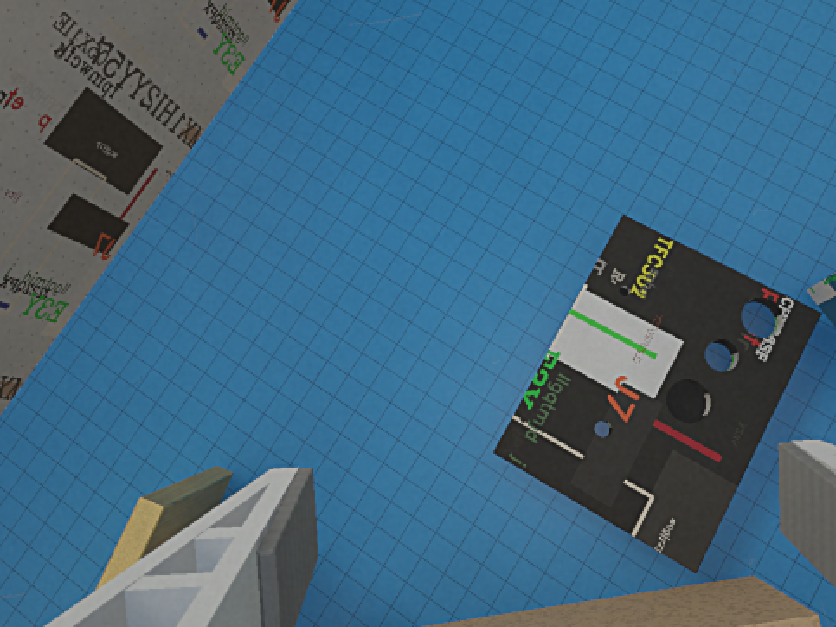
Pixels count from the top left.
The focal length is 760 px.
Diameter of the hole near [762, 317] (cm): 1.9
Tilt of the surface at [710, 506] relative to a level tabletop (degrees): 0
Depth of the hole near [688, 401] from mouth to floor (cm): 0.9
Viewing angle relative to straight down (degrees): 13
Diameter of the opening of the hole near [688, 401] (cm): 1.9
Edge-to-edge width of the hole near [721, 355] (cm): 1.5
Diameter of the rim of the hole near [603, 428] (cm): 0.8
